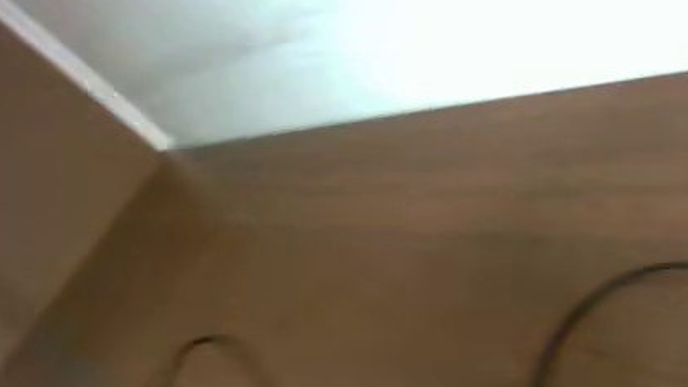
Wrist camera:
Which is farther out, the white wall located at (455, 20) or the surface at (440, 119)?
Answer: The surface at (440, 119).
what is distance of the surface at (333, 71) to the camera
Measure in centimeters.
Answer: About 58.7 centimetres.
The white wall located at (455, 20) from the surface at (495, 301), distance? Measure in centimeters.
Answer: About 24.0 centimetres.
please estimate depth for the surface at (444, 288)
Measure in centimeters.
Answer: About 37.9 centimetres.
